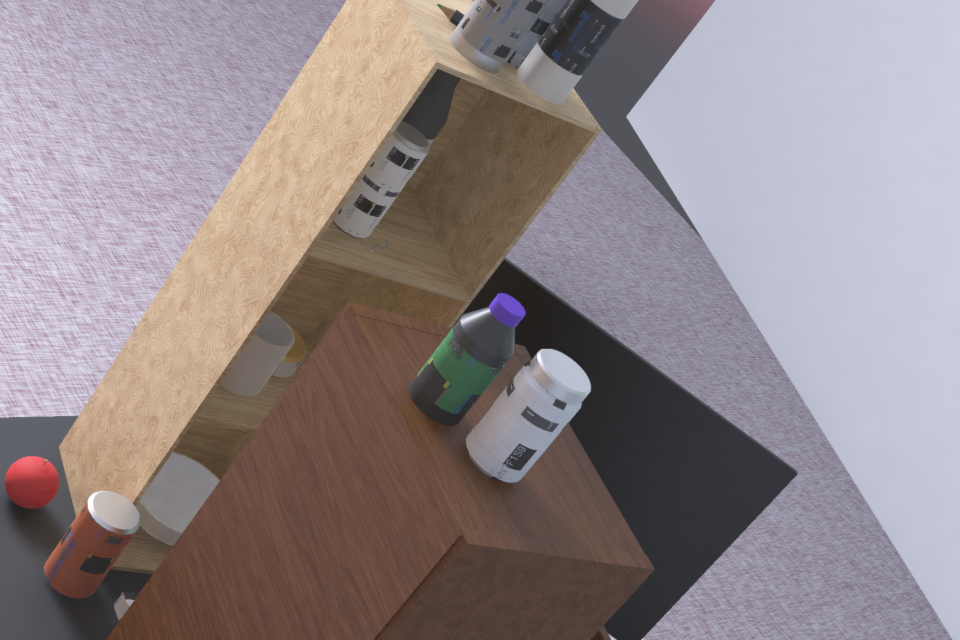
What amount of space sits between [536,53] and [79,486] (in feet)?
2.606

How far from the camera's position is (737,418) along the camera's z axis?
18.257 feet

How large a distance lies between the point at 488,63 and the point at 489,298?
1.458ft

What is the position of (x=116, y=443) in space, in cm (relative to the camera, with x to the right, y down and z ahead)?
(-43.9, 14.9, 191.0)

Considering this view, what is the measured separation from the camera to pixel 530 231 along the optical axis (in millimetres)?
5755

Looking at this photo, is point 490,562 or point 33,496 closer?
point 490,562

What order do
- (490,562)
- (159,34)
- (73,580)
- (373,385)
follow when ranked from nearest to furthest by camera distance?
(490,562)
(373,385)
(73,580)
(159,34)

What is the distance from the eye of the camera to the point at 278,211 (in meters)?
1.739

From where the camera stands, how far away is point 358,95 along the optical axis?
5.466ft

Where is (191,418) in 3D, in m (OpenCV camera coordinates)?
(-0.326, 0.111, 1.787)

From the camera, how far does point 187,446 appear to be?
6.934 feet

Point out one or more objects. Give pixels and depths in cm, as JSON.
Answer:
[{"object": "can", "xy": [382, 182], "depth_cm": 172.4}]

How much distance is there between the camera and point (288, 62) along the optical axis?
5631mm

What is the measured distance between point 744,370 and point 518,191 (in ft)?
14.025

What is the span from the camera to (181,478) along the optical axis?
207.1cm

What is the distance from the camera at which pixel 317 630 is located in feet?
4.671

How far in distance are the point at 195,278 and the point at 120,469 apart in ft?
0.820
